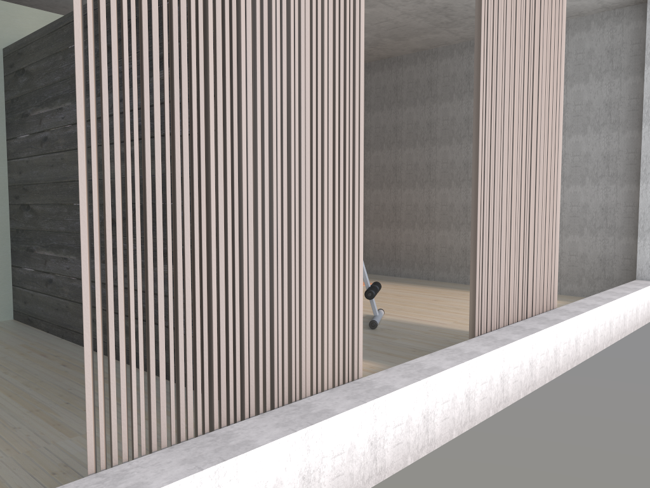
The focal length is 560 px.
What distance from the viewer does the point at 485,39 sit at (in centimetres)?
284

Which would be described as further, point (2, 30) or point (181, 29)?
point (2, 30)

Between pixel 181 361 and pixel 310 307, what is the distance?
0.56 m

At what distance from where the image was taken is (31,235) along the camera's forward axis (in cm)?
421

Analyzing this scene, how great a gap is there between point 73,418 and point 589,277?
16.1 feet

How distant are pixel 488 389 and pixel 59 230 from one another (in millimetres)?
2957

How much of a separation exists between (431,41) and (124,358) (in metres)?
5.81

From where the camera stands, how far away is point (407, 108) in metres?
6.96

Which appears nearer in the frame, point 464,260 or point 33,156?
point 33,156

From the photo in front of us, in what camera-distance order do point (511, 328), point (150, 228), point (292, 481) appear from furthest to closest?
point (511, 328), point (292, 481), point (150, 228)

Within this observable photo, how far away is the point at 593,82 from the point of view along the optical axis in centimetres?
548

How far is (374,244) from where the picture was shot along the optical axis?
7416 millimetres

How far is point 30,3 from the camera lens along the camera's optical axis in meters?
5.17

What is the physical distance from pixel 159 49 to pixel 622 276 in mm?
4656

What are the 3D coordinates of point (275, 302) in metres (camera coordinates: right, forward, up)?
(-0.16, 1.87, -0.20)

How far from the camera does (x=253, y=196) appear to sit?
1849 mm

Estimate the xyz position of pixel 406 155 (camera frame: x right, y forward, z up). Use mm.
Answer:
(1015, 7006, 1102)

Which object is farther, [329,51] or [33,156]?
[33,156]

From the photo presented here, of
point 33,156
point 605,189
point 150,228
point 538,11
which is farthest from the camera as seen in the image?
point 605,189

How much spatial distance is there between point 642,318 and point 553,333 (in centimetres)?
189

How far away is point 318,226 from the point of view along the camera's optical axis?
2011 millimetres

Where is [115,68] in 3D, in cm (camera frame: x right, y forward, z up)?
(-53, 143, 44)

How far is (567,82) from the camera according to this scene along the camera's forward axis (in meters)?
5.64
